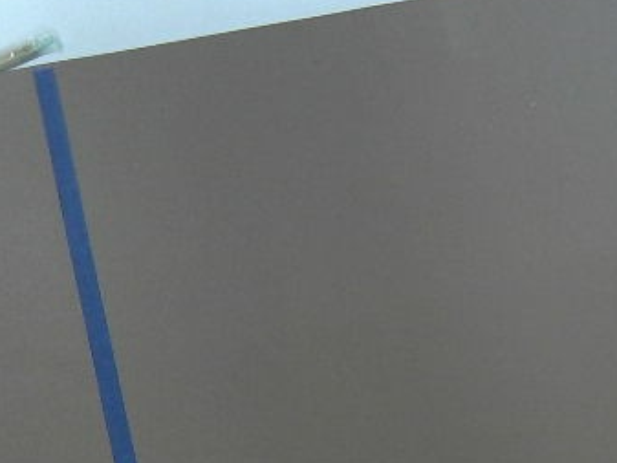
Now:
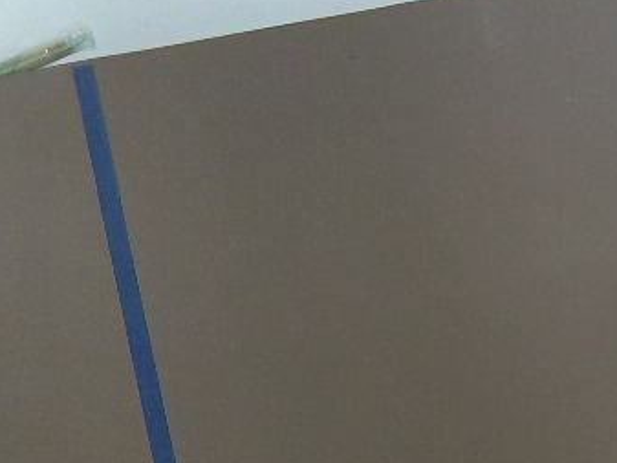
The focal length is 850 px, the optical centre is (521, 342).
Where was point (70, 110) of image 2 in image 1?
[31, 114]
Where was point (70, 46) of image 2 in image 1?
[36, 49]
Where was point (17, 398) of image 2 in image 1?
out of view
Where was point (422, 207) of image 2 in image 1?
[386, 211]
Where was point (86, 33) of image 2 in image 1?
[53, 36]
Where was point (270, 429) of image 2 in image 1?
[232, 433]
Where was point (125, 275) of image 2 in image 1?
[86, 279]
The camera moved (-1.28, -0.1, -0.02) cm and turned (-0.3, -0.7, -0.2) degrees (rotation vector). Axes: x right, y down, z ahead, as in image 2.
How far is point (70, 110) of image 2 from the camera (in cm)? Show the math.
In image 1: (31, 114)
Lens distortion: small
With the camera's turn undone = (31, 114) rotated by (0.3, 0.7, 0.2) degrees = (45, 109)
Disparity in x = 45 - 70 = -25 px
Pixels from centre = 45 - 521 = -476 px
Depth = (focal length * move right - pixels from centre * move ahead) / disparity = (850 * (-1.28) - (-476) * (-0.02)) / (-25) = (-1088 - 9.52) / (-25) = -1097.52 / (-25) = 43.9 cm
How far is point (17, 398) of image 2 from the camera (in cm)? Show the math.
In image 1: out of view, so can't triangulate
Depth by eye ≈ 41.3 cm
